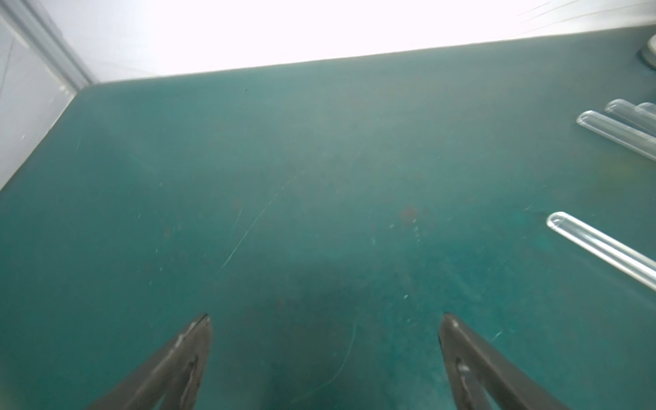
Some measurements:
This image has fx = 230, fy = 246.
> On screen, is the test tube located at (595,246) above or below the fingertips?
Above.
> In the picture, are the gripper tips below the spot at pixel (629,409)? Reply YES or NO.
NO.
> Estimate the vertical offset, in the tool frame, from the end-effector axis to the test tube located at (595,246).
Down by 0.029 meters.
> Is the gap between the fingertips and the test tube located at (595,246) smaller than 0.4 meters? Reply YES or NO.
YES.
